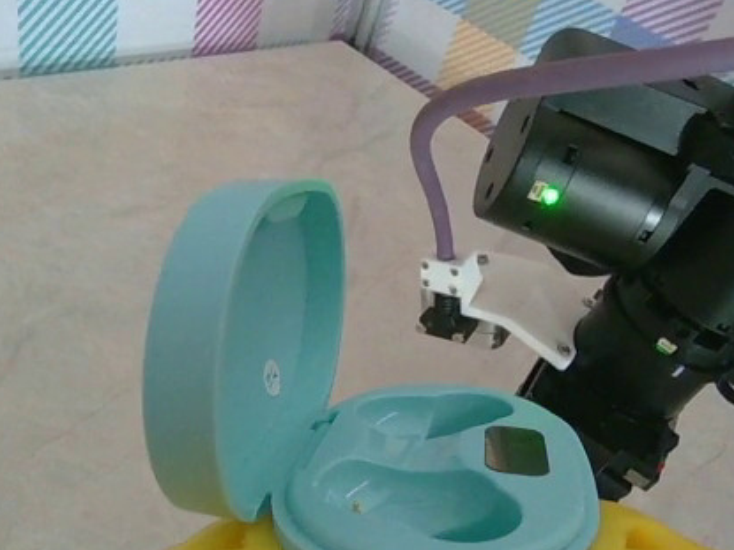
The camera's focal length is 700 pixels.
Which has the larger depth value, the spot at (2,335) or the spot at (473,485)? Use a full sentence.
Of the spot at (2,335) and the spot at (473,485), the one farther from the camera is the spot at (2,335).

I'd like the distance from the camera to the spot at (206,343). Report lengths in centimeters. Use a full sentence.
The estimated depth of the spot at (206,343) from the camera is 6.7 centimeters.

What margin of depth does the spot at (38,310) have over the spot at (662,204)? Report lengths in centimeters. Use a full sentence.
Relative to the camera, the spot at (38,310) is deeper than the spot at (662,204) by 18.7 centimeters.

